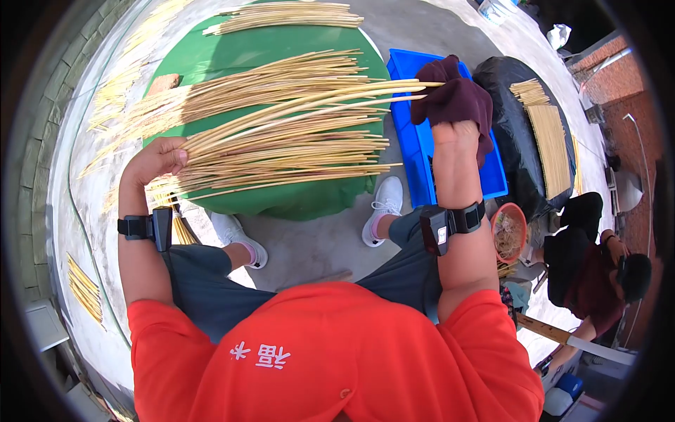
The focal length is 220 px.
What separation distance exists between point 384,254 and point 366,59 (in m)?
0.70

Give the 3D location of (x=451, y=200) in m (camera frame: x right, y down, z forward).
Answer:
(0.146, -0.011, 0.254)

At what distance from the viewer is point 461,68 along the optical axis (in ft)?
2.36

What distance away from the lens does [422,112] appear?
0.892 ft

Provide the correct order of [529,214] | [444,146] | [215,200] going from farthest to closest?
[529,214]
[215,200]
[444,146]

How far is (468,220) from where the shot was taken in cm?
24.3

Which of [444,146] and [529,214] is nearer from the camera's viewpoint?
[444,146]

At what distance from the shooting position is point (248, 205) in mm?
551

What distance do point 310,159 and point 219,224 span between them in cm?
39.5

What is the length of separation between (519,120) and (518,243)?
57.3cm

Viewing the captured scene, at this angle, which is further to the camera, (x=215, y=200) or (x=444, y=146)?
(x=215, y=200)

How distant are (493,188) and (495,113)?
0.33m

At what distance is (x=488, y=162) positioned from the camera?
2.402 ft

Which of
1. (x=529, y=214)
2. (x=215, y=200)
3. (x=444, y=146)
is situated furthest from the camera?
(x=529, y=214)

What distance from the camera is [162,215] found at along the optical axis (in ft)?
0.80

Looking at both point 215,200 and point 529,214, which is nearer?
point 215,200

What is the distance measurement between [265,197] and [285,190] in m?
0.06

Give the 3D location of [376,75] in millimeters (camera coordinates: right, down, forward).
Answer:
(122, -431, 599)

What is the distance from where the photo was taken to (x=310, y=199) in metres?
0.63

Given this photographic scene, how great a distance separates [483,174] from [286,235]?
2.703 feet

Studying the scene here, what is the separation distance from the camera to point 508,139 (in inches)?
26.59

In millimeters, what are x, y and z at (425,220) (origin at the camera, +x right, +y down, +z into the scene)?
(104, 14, 244)

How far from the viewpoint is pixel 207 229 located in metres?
0.69
